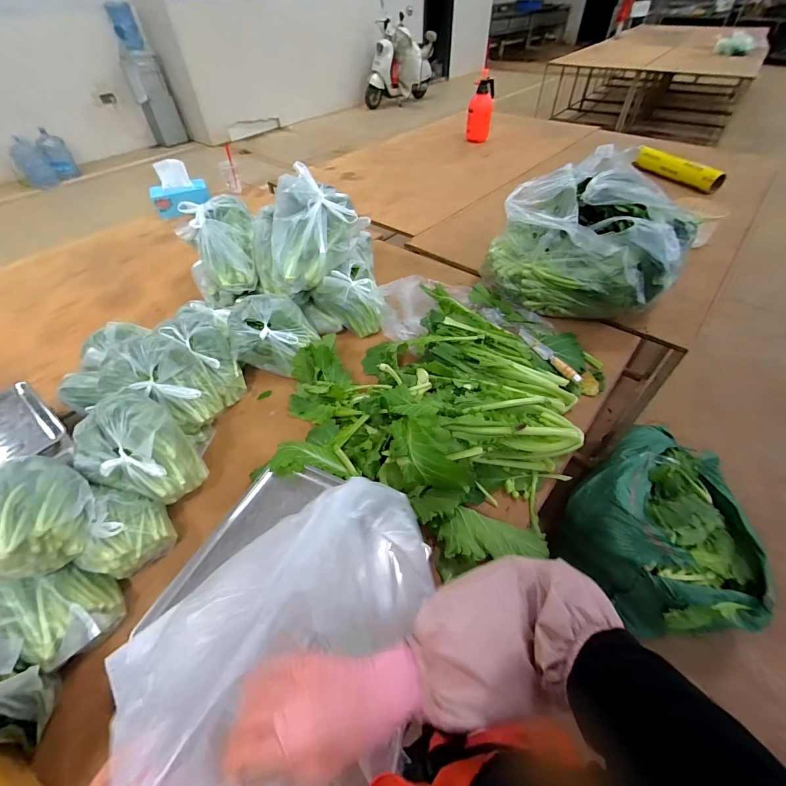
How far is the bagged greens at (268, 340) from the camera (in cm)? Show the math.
Endpoints: (232, 335), (319, 336)
Actual span ≈ 22.7 cm
Span in the image = √((319 − 232)² + (336 − 335)²) = 87 px
Focal length ≈ 370 px
Distance = focal length × actual span ÷ span in the image = 370 × 22.7 ÷ 87 = 96.5 cm
